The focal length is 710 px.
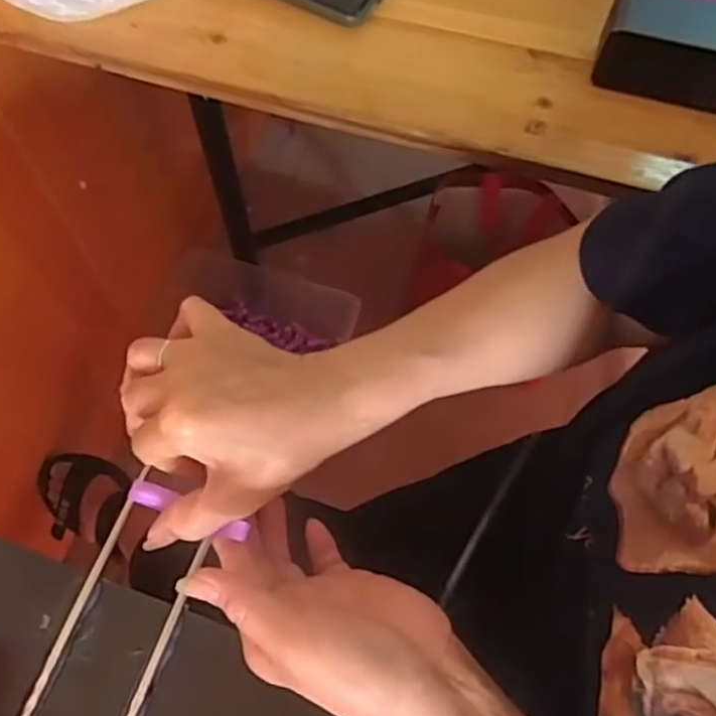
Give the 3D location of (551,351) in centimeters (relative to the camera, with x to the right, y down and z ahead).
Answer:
(11.1, -0.4, 41.0)

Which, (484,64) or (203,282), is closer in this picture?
(484,64)

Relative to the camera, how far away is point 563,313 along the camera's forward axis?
0.402 meters

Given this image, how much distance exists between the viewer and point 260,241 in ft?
3.841

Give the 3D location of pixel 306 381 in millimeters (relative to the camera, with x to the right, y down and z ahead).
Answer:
(-27, 12, 368)

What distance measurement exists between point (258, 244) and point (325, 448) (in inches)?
33.62

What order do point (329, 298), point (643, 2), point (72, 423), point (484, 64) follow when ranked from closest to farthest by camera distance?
point (643, 2) < point (484, 64) < point (72, 423) < point (329, 298)

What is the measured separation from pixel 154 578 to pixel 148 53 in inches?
15.61

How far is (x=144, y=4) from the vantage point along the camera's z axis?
0.562 metres

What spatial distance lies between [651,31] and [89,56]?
41.6 cm

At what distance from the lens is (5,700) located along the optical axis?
349 mm

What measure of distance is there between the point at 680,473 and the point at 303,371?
0.604ft

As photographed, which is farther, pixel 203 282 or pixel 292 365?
pixel 203 282

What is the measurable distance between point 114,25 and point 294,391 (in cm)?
37.6

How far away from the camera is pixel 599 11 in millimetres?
551

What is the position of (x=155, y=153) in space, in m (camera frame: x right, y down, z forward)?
(-0.305, -0.308, 1.063)

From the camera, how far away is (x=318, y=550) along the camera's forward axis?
405 millimetres

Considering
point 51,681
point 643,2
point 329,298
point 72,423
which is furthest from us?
point 329,298

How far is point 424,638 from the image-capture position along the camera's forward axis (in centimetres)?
32.5

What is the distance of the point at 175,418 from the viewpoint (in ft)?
1.107

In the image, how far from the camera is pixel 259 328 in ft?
4.099

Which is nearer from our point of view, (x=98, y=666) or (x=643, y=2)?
(x=98, y=666)

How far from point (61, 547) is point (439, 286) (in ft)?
2.000
